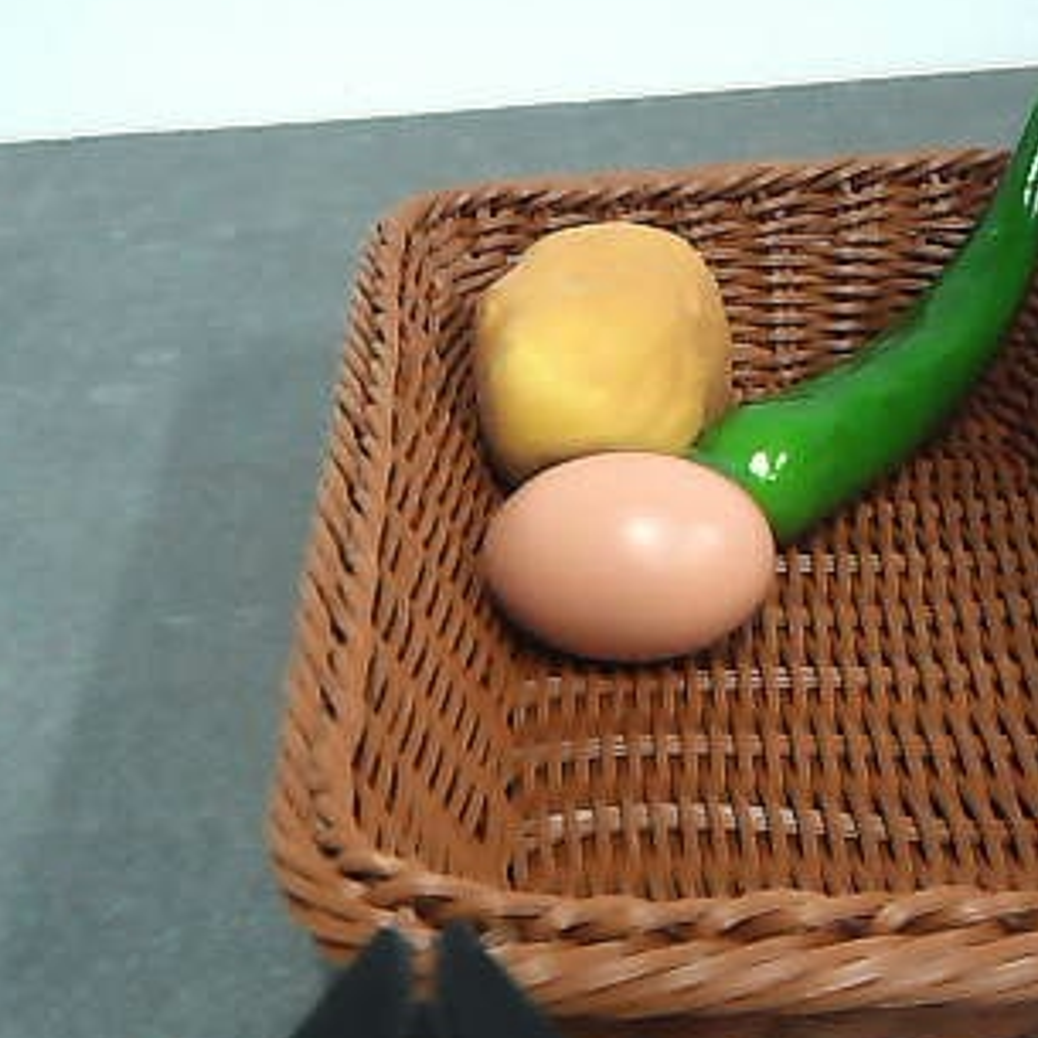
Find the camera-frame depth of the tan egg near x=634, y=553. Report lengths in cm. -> 30.6
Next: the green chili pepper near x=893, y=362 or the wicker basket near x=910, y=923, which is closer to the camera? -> wicker basket
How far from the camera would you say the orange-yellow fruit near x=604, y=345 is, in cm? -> 34.6
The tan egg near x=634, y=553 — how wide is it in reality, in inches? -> 1.7
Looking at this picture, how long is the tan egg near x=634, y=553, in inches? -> 2.4
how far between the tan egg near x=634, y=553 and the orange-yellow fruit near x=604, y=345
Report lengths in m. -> 0.062
